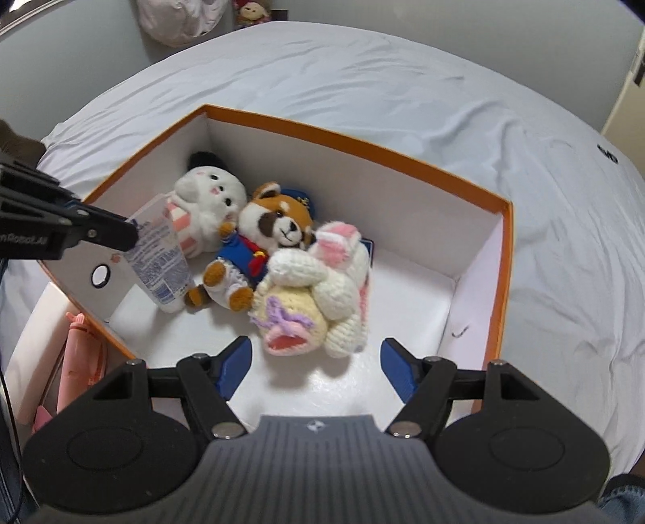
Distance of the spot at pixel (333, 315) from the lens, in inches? about 7.9 inches
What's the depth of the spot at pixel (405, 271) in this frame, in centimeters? about 28.8 centimeters
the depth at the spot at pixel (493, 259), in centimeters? about 19.2 centimeters
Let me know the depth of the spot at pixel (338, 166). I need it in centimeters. about 24.4 centimeters
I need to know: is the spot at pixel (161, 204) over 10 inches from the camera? nope
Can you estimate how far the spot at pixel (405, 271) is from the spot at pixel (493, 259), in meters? about 0.105 meters
